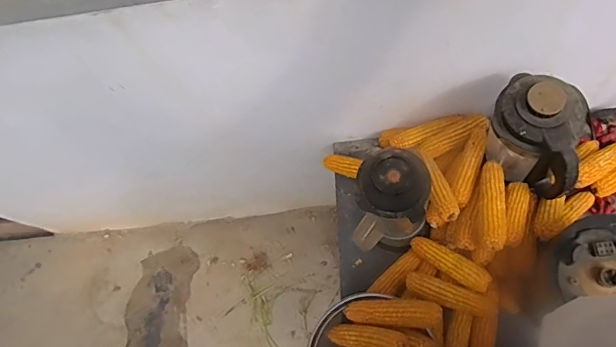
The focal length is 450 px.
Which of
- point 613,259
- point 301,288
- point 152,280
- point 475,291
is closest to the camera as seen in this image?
point 613,259

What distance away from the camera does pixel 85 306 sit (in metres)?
1.597

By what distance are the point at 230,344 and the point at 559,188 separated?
1104 mm

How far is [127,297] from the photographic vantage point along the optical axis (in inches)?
63.31

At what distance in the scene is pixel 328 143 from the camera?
1.059 metres

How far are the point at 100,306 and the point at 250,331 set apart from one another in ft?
1.734

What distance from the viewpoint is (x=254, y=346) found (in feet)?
4.637

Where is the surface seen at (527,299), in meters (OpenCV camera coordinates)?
(0.404, 0.231, 0.769)

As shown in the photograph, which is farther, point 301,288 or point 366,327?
point 301,288

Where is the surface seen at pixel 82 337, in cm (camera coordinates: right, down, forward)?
(-71.5, 53.4, 156.2)

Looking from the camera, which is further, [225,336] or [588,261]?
[225,336]

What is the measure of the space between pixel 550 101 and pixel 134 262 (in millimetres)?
1448

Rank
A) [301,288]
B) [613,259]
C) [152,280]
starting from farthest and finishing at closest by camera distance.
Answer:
[152,280] > [301,288] > [613,259]

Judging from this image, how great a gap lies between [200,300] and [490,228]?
105.9cm

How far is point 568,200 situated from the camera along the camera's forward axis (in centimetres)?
82.9

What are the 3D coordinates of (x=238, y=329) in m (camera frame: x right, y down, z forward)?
(-0.208, 0.492, 1.446)

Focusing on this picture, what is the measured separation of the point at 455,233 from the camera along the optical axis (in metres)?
0.828

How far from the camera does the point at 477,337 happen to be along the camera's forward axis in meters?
0.795

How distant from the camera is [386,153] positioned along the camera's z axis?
713mm

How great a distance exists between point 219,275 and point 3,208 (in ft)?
2.147

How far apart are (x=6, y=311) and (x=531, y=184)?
5.761 ft

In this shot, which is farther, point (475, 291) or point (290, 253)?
point (290, 253)

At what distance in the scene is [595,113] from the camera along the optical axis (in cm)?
89.0
